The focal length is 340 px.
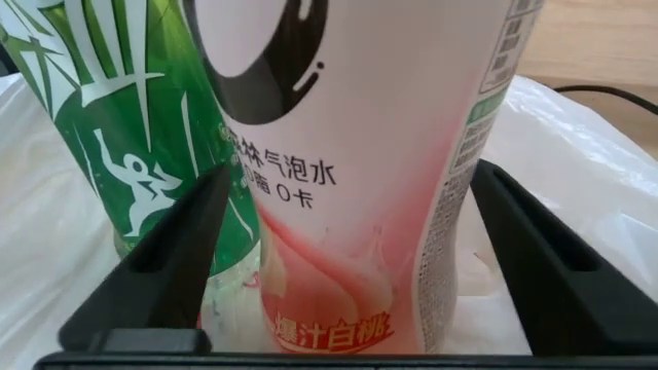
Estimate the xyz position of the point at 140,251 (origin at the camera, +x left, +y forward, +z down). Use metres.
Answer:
(0.044, 0.081, 0.016)

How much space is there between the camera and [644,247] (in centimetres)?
10.0

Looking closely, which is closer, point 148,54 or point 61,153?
point 148,54

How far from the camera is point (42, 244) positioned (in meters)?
0.155

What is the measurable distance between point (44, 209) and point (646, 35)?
1.528 ft

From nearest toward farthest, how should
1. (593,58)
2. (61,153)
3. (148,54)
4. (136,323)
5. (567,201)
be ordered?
(136,323), (148,54), (567,201), (61,153), (593,58)

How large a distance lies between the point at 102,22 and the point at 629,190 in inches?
6.42

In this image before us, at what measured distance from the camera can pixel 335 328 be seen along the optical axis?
3.19 inches

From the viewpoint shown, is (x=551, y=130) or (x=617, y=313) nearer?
(x=617, y=313)

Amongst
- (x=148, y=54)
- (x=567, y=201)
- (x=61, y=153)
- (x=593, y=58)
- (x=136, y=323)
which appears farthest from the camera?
(x=593, y=58)

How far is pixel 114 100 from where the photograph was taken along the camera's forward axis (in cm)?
9.4

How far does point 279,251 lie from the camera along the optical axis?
0.076m

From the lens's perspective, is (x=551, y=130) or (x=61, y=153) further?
(x=61, y=153)

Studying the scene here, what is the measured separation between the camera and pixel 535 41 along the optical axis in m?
0.332

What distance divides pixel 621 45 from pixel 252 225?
1.239 feet

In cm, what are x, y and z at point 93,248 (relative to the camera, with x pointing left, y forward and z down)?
(11.4, 16.5, 3.0)

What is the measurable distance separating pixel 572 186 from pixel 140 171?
147 mm

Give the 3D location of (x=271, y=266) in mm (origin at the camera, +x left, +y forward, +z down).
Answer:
(13, 83, 20)

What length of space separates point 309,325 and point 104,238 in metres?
0.137

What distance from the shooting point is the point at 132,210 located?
0.118 m

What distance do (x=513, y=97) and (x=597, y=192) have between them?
5.4 centimetres

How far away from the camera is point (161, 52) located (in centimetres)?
9.4

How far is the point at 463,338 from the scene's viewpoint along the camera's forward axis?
110 millimetres
